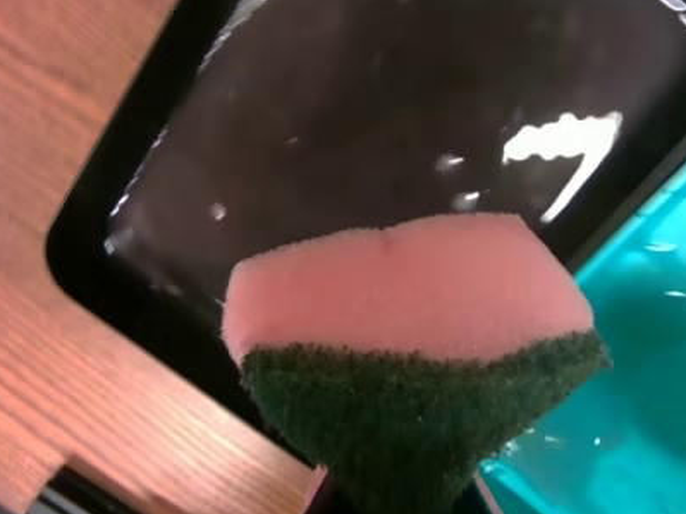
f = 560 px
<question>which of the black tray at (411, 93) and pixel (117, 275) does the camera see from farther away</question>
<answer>Pixel (117, 275)</answer>
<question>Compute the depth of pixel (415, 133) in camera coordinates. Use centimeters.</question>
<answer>About 25.3 cm</answer>
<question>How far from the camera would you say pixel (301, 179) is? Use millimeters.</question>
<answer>About 269 mm</answer>
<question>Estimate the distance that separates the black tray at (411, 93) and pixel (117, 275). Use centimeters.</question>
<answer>About 17.1 cm</answer>
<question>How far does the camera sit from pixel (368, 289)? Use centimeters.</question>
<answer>About 7.5 cm</answer>
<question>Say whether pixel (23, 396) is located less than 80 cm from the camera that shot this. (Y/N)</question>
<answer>Y</answer>
